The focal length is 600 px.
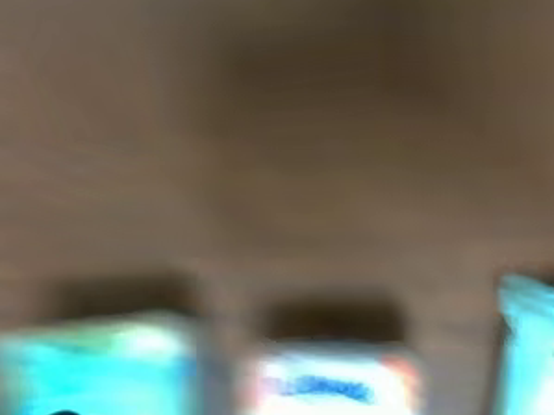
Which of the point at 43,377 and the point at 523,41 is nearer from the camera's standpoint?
the point at 43,377

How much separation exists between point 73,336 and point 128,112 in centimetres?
7.9

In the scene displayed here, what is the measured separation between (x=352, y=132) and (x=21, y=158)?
0.374 feet

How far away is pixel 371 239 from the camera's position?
212 mm

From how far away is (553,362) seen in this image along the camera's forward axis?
0.178 m

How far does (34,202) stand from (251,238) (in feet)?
0.243

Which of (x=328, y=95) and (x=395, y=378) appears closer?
(x=395, y=378)

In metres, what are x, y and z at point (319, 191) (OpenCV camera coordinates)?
(0.016, -0.005, 0.215)

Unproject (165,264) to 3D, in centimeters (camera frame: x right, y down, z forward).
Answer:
(-3.7, 2.0, 21.6)

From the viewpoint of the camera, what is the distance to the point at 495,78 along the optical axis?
0.214 meters

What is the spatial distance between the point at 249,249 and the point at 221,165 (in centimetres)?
3.1

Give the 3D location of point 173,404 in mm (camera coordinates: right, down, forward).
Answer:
(-30, 59, 185)

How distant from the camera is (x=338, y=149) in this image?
216mm

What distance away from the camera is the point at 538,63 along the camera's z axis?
21.3cm

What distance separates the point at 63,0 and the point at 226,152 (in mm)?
77

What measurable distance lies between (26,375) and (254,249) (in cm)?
7.8

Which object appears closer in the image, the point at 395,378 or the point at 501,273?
the point at 395,378

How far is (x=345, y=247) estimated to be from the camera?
0.697ft

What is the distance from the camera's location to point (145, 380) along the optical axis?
18.5 cm

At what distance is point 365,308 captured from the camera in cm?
21.0

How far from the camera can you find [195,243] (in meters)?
0.216
